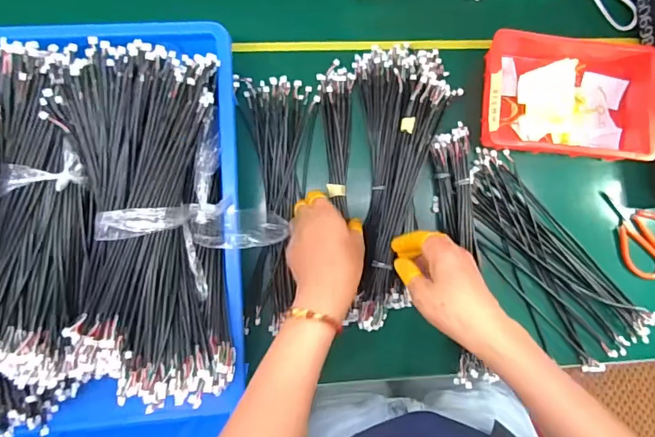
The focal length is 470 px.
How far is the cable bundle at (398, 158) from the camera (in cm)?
52.8
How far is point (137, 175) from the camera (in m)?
0.416
